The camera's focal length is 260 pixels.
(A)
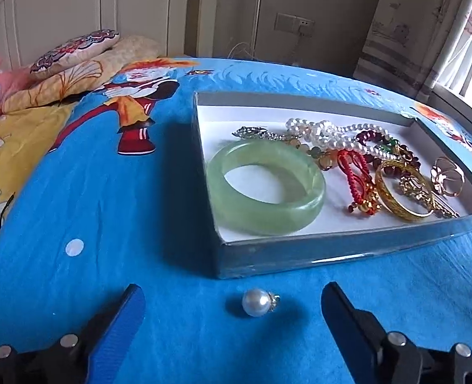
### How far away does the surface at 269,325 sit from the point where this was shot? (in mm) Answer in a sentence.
The surface at 269,325 sits 111 millimeters from the camera.

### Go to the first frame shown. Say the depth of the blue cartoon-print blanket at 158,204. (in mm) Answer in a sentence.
The distance between the lens and the blue cartoon-print blanket at 158,204 is 163 millimeters.

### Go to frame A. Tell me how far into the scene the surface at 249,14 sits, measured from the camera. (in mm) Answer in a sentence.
From where the picture was taken, the surface at 249,14 is about 934 millimeters away.

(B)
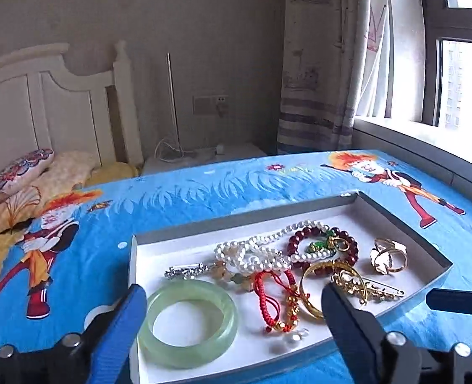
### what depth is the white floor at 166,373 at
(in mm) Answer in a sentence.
From the lens, the white floor at 166,373 is about 145 millimeters away.

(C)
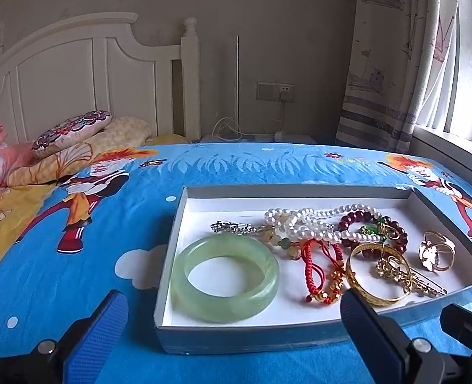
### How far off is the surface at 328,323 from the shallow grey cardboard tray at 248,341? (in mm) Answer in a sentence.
The distance of the shallow grey cardboard tray at 248,341 from the surface at 328,323 is about 47 millimeters.

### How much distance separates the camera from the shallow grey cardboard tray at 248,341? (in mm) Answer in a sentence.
The depth of the shallow grey cardboard tray at 248,341 is 128 millimeters.

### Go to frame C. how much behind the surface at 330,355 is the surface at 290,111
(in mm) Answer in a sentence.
Measured from the camera, the surface at 290,111 sits behind the surface at 330,355 by 1037 millimeters.

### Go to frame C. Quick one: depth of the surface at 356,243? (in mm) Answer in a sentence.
The estimated depth of the surface at 356,243 from the camera is 217 millimeters.

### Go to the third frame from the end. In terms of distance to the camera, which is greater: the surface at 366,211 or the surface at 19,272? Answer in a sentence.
Of the surface at 366,211 and the surface at 19,272, the one sitting further away is the surface at 366,211.

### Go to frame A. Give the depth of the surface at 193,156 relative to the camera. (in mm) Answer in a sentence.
The surface at 193,156 appears at a camera distance of 204 millimeters.

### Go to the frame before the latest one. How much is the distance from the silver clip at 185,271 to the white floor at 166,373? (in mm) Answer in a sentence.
In the real scene, the silver clip at 185,271 and the white floor at 166,373 are separated by 96 millimeters, point to point.

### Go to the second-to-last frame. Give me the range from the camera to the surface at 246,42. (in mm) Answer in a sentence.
The image puts the surface at 246,42 at a depth of 1065 millimeters.

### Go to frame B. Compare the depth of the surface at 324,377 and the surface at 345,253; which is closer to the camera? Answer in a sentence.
In the depth comparison of the surface at 324,377 and the surface at 345,253, the closer one is the surface at 324,377.

